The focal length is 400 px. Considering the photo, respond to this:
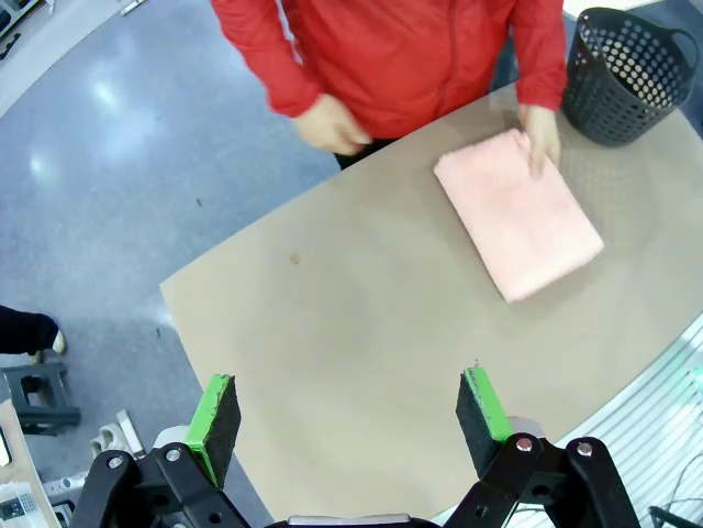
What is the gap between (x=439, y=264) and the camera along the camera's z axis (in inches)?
25.86

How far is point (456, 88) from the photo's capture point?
0.653 meters

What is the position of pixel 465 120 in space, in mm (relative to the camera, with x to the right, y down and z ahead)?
(220, -288, 711)

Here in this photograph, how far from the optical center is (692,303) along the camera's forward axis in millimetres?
575

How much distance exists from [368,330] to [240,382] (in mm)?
240

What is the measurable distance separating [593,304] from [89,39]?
11.418ft

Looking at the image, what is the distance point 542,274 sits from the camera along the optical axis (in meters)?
0.581

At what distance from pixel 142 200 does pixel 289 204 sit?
4.763ft

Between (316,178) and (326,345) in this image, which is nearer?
(326,345)

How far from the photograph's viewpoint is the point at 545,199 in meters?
0.597

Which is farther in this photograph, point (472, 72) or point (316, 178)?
point (316, 178)

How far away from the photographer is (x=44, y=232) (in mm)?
1863

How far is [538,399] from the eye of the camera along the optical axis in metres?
0.587

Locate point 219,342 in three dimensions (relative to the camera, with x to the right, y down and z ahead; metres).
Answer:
(-0.233, 0.128, 0.674)

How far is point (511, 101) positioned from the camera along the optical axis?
2.333ft

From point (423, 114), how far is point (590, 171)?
34.4 centimetres

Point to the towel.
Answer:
(519, 212)
